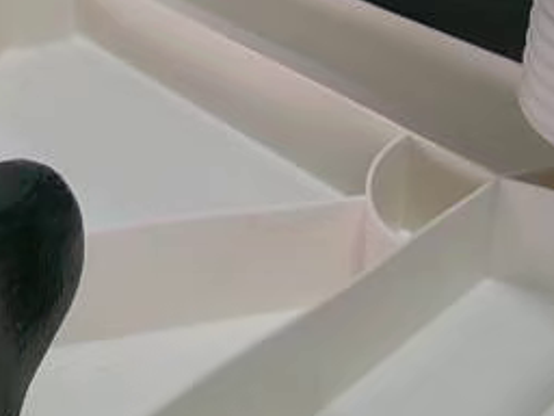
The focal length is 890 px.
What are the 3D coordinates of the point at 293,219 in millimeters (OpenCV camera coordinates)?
(4, 2, 202)

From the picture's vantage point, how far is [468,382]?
18.1 cm

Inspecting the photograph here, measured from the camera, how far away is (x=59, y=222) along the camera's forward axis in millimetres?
94

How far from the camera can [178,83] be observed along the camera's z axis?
28.4 centimetres

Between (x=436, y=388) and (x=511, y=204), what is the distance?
4.5 centimetres

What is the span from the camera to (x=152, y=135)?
0.269 meters

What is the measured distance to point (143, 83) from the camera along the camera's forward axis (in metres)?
0.297

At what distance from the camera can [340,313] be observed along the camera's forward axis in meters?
0.178

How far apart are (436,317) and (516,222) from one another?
0.091ft

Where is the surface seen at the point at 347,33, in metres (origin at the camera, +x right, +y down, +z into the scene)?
(0.021, -0.052, 0.262)

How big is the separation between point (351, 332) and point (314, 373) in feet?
0.038

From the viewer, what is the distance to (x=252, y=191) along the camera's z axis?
24.0cm

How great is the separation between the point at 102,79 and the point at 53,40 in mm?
39

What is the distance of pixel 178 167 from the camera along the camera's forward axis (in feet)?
0.831

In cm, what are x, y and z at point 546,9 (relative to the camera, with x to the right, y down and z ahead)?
(5.2, -3.8, 16.8)

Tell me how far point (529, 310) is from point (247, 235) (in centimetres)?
6.4

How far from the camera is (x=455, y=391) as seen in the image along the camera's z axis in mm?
179

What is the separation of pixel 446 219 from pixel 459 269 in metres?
0.014
